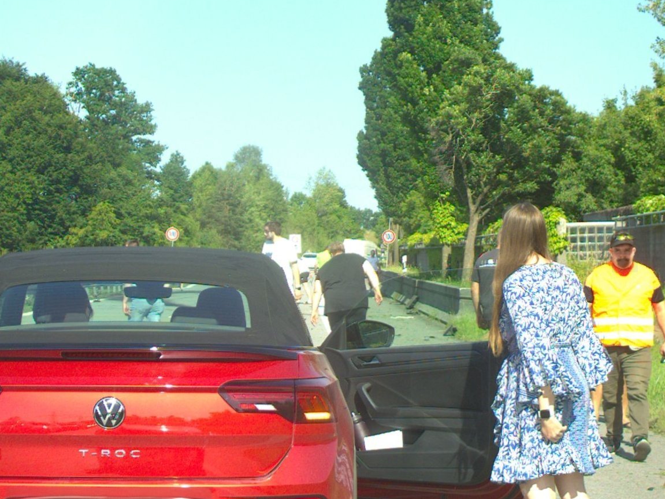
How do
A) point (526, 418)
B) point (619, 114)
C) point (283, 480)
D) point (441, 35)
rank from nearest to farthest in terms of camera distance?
point (283, 480) → point (526, 418) → point (619, 114) → point (441, 35)

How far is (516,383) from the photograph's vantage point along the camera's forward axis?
8.21 m

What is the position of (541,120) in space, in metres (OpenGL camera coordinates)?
(5.58, 3.42, -53.17)

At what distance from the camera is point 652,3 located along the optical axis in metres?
44.1

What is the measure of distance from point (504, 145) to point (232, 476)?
48668mm

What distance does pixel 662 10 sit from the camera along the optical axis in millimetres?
44136

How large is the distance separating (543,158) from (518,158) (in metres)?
1.33

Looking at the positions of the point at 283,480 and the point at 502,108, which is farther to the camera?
the point at 502,108

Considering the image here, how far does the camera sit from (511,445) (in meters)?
8.24

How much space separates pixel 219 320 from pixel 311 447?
1.92 ft

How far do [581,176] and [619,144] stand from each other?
53.7 inches

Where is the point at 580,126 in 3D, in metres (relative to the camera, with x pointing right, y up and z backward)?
(6.58, 3.23, -52.98)

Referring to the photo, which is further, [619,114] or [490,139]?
[619,114]

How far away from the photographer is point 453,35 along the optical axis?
209 ft

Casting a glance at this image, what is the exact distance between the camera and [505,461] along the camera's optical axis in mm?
8750

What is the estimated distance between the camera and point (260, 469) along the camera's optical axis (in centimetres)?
689

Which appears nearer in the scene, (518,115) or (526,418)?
(526,418)

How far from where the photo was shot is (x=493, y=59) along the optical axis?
181 feet

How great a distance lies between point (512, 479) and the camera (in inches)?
320

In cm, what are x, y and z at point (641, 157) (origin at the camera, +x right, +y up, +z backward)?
(809, 238, -5228)

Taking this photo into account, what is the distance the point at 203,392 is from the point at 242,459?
27cm

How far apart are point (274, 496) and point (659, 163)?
4613 cm

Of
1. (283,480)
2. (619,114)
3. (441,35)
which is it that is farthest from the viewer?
(441,35)
